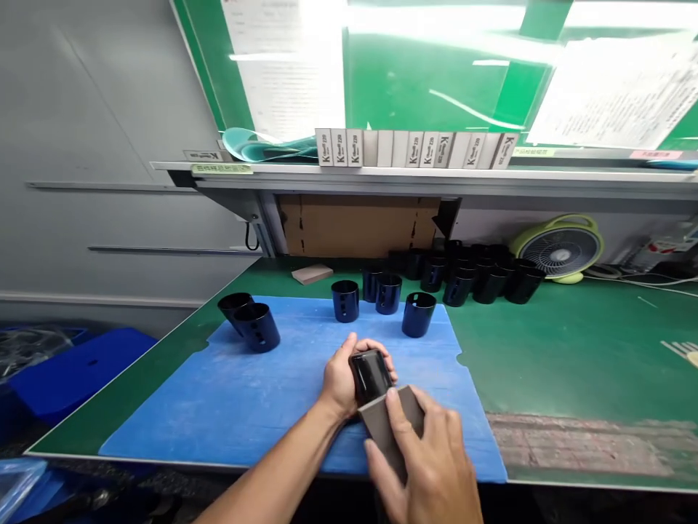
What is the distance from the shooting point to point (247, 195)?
2.177 ft

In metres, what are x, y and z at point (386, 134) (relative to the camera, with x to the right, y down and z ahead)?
(0.061, -0.271, 0.356)

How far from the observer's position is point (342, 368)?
31.4cm

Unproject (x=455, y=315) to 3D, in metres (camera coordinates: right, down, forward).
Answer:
(0.252, 0.168, 0.510)

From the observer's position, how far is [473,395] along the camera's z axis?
332mm

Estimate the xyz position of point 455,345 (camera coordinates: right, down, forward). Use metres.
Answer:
(0.209, 0.218, 0.420)

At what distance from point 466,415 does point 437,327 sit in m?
0.198

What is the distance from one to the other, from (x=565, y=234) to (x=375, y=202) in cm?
53.5

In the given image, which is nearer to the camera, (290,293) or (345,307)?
(345,307)

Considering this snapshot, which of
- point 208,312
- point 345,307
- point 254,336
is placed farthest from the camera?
point 208,312

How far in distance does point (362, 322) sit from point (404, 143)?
46.1 centimetres

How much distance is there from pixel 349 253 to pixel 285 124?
478 millimetres

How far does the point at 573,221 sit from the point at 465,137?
1.479ft

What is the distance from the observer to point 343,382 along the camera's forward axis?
0.990ft

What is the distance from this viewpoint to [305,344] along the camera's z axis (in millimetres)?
453

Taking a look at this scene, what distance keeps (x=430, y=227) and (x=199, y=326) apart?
27.55 inches

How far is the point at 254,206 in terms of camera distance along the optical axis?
2.296 ft

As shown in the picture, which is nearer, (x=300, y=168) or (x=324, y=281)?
(x=300, y=168)

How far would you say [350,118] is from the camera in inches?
19.38

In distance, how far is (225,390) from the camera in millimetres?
370

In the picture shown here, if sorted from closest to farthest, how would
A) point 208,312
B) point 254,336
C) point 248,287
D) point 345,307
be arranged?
point 254,336
point 345,307
point 208,312
point 248,287

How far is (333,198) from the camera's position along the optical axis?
0.695m

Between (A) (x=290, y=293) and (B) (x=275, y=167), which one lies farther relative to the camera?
(A) (x=290, y=293)
